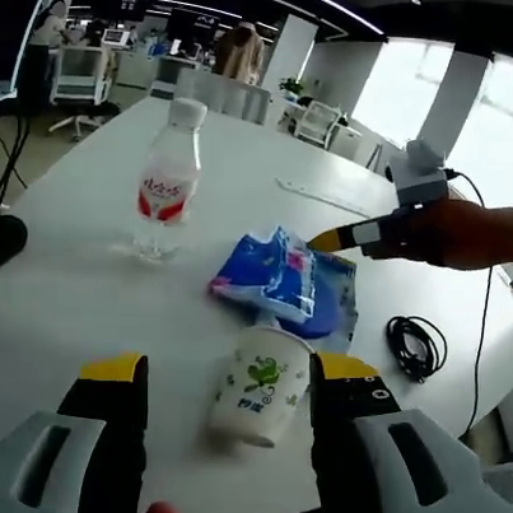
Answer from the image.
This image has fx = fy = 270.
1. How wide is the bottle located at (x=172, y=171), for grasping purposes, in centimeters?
5.0 cm
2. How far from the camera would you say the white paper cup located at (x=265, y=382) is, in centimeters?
16.1 cm
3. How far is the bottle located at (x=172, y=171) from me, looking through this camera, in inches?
8.8 in
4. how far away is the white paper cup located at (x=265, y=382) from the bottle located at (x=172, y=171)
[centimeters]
18.2 cm
